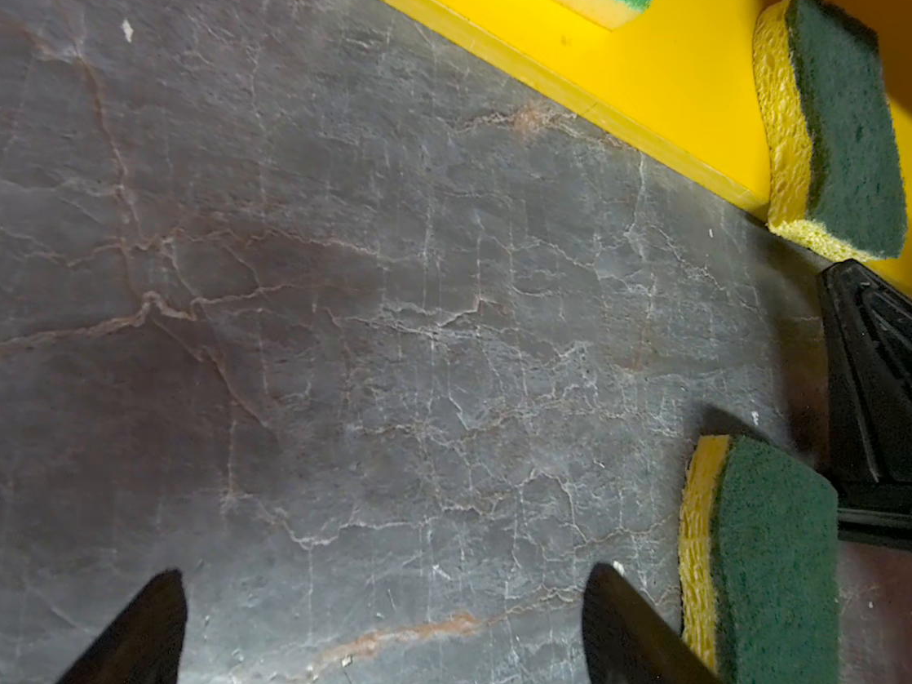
Question: distance left right from fingers to the dark green wavy-edged scouring sponge at (757, 524), in cm? Count right as positive.
Answer: +13.9

Question: How much farther forward along the approach axis is the dark green wavy-edged scouring sponge at (757, 524) than the fingertips, in cm?
Answer: 8.3

